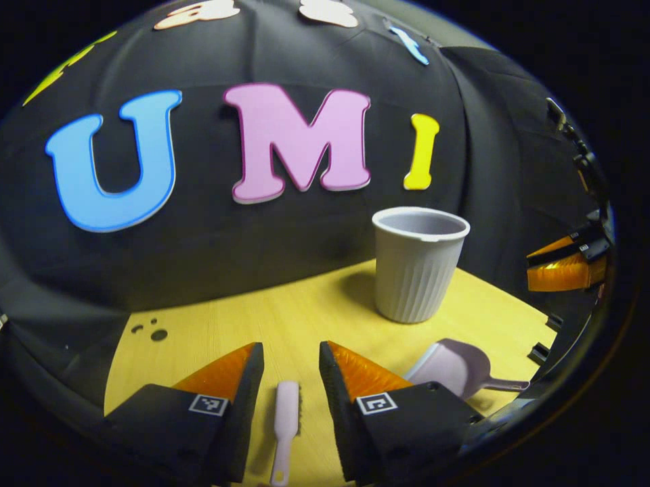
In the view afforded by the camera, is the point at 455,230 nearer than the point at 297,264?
Yes

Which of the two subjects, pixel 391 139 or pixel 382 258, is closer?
pixel 382 258

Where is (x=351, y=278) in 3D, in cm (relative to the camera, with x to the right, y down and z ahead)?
(8.1, 11.8, 64.6)

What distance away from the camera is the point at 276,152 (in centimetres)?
41.9

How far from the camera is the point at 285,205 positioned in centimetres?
48.3

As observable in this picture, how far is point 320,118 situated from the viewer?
0.429 m

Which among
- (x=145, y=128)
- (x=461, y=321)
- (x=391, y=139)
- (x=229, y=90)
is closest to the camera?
(x=145, y=128)

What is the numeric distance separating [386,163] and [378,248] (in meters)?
0.302

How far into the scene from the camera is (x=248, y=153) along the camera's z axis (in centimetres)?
39.0

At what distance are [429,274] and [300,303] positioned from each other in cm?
32.3

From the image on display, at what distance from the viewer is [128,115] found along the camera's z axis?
20.6 centimetres

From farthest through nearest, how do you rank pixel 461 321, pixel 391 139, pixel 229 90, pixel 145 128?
pixel 391 139 > pixel 461 321 > pixel 229 90 > pixel 145 128

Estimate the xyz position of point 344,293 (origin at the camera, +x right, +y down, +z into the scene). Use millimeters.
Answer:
(56, 155, 576)

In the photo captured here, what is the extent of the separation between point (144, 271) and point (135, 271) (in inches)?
1.00

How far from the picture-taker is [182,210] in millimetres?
368

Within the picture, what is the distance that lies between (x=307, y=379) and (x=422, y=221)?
0.484 meters

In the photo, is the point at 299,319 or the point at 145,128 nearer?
the point at 145,128

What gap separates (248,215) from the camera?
0.450m

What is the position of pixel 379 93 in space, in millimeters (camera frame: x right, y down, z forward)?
(183, -482, 467)

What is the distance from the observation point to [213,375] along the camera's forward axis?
0.266 feet

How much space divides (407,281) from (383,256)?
7.7 centimetres

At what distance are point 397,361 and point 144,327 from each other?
0.610 meters

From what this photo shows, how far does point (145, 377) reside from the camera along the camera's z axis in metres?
0.239
